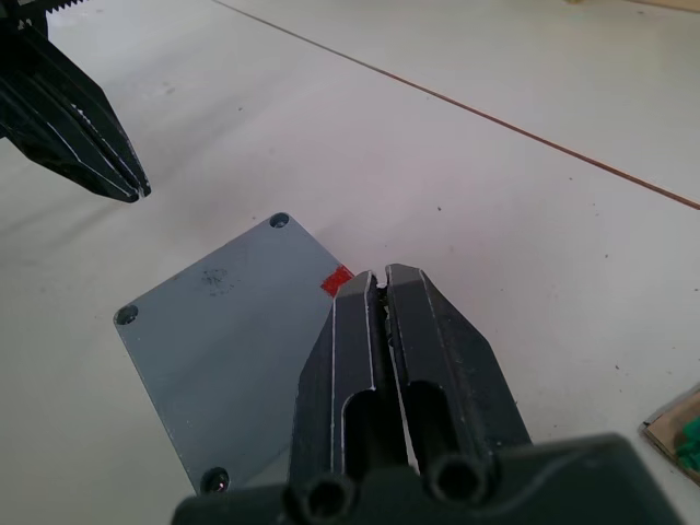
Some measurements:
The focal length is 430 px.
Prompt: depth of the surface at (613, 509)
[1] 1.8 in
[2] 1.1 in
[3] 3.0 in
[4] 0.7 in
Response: 1

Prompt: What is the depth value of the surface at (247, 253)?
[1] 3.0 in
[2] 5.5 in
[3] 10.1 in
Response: 2

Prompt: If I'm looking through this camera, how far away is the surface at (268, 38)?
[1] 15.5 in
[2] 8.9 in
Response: 1

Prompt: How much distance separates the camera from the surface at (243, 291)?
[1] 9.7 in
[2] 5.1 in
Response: 2

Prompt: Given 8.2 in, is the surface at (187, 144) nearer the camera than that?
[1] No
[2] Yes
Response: 1

